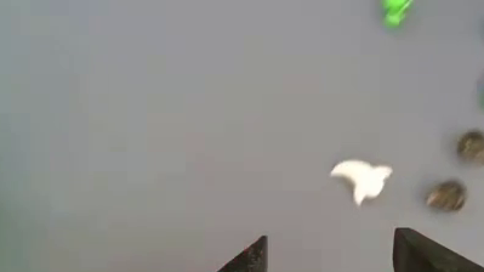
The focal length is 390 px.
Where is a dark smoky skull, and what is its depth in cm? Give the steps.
Pixel: (445, 199)
Endpoints: (428, 195), (466, 195)
Apparent size = 466 - 428 = 38 px
Real size ≈ 2.6 cm
Depth = focal length * real size / apparent size = 390 * 2.6 / 38 = 26.7 cm
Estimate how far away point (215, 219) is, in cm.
22.7
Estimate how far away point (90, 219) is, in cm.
21.1
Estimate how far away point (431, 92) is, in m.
0.29
